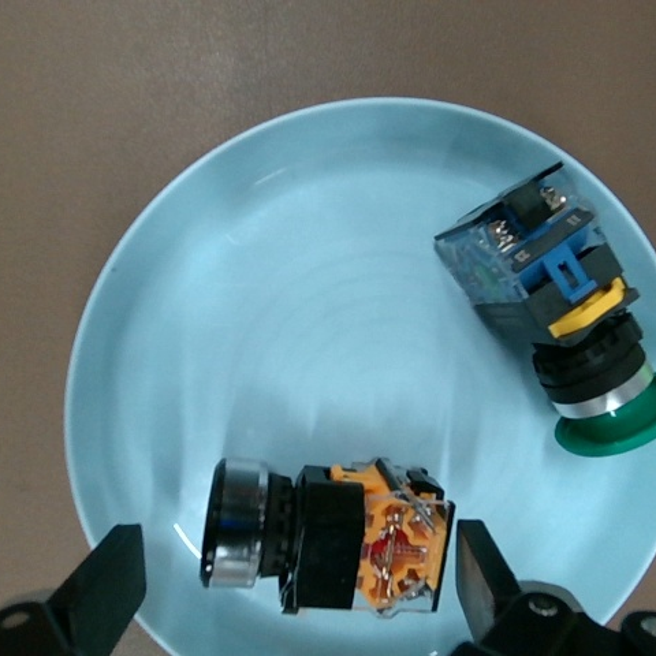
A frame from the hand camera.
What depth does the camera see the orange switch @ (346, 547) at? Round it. 5 inches.
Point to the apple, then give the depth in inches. Can't see any apple.
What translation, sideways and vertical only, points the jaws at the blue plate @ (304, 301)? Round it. Right: 0 inches, then up: 3 inches.
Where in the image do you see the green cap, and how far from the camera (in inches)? (622, 420), 6 inches
